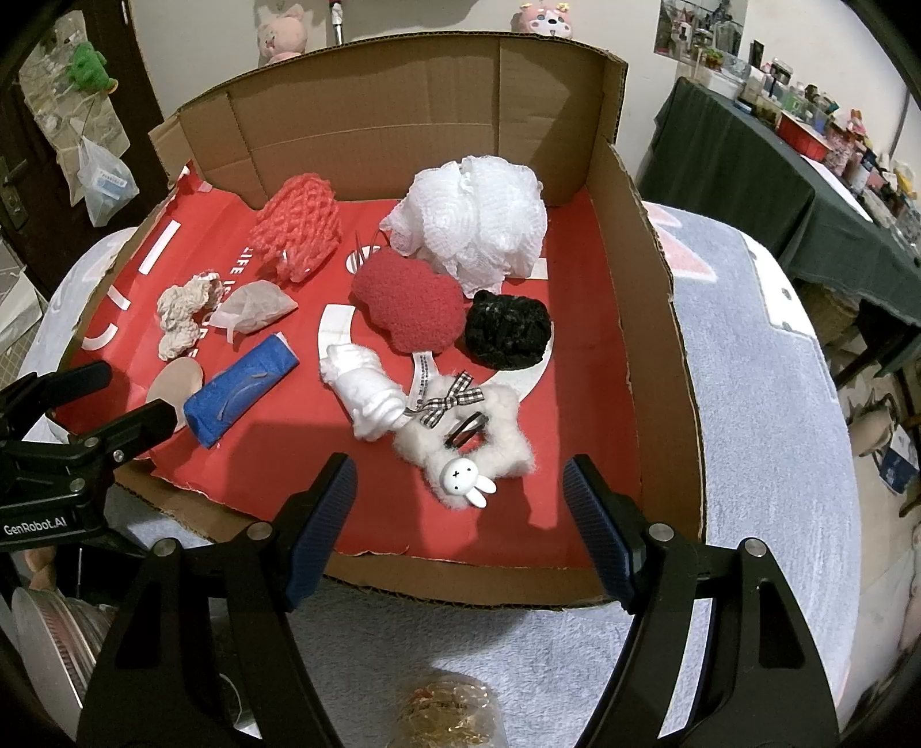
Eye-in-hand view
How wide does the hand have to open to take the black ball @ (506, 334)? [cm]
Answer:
4.1 cm.
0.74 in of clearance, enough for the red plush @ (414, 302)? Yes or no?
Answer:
No.
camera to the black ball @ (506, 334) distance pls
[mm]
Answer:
167 mm.
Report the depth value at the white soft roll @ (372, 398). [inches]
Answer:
6.0 in.
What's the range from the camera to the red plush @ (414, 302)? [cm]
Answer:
17.3 cm.
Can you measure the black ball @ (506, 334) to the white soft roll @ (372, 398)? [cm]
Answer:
6.9 cm.
